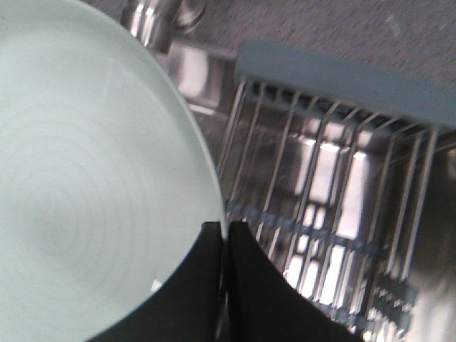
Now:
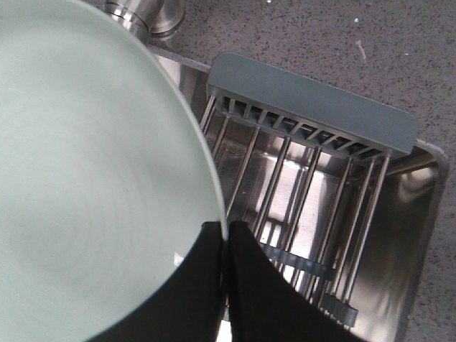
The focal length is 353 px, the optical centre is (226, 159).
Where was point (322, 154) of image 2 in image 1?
[362, 133]
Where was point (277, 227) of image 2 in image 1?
[321, 210]
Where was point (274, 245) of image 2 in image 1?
[319, 228]
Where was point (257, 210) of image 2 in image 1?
[297, 195]
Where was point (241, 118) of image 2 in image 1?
[273, 102]
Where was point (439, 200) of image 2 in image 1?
out of view
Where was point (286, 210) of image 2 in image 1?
[328, 193]
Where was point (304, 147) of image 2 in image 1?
[341, 128]
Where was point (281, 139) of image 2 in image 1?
[317, 121]
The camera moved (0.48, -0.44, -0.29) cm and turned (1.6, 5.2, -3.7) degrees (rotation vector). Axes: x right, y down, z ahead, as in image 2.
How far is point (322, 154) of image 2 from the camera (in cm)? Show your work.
In image 1: (362, 133)
Lens distortion: small
Corrected for the turn = (362, 133) rotated by (-1.6, -5.2, 3.7) degrees = (327, 151)
Disparity in x = 327 - 322 = 5 px, too small to triangulate
Depth by eye ≈ 39.0 cm
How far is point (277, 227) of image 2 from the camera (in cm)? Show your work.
In image 1: (321, 210)
Lens distortion: small
Corrected for the turn = (321, 210) rotated by (-1.6, -5.2, 3.7) degrees = (284, 224)
Disparity in x = 284 - 277 = 7 px, too small to triangulate
Depth by eye ≈ 36.2 cm
